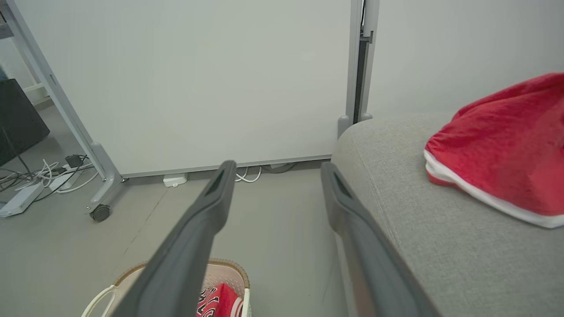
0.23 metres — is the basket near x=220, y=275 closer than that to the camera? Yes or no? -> No
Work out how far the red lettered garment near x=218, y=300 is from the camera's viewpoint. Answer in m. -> 0.413 metres
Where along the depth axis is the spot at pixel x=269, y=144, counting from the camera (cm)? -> 84.0 centimetres
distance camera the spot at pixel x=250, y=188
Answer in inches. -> 34.3 inches
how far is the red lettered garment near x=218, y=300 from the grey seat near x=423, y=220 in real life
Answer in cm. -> 39.2 centimetres
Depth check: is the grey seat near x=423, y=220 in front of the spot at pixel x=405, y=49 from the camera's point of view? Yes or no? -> Yes
